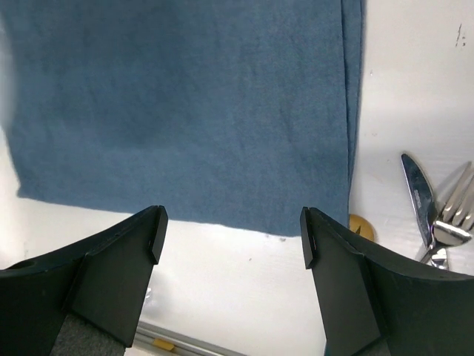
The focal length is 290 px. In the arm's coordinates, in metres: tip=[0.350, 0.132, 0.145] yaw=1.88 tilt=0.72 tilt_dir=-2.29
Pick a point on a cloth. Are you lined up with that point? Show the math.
Cloth: at (209, 110)
Spot straight below the gripper: (296, 164)
Gap right in the picture ~ -0.087 m
Gap up in the picture ~ 0.044 m
Picture right, in the arm's axes = (cos(yaw), sin(yaw)) = (cos(1.88), sin(1.88)) = (-0.304, 0.953)
Picture up, in the arm's axes = (-sin(yaw), cos(yaw)) = (-0.953, -0.304)
Move = gap right * picture right + gap up * picture up = -0.087 * (-0.304, 0.953) + 0.044 * (-0.953, -0.304) = (-0.015, -0.096) m
Target = tip + move = (0.350, 0.132) + (-0.015, -0.096) = (0.335, 0.036) m
Length of the move = sqrt((-0.015)**2 + (-0.096)**2) = 0.097 m
Lined up (within 0.02 m)? 0.097 >= 0.02, so no
